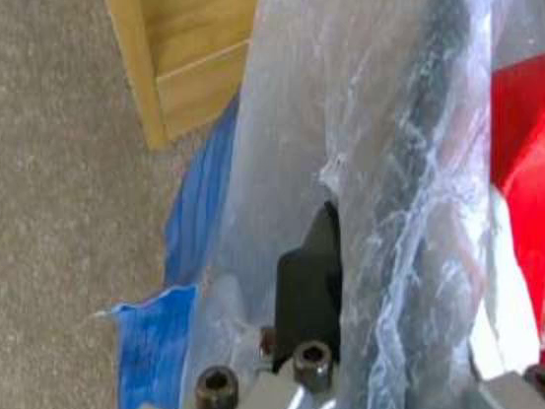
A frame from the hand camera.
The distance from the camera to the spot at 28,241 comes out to 384 mm.
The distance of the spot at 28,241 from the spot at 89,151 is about 71 mm.
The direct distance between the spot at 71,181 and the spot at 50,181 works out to 16 mm.
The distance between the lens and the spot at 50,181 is 396 mm.
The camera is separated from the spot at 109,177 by 402 mm.
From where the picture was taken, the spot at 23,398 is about 359 mm away.
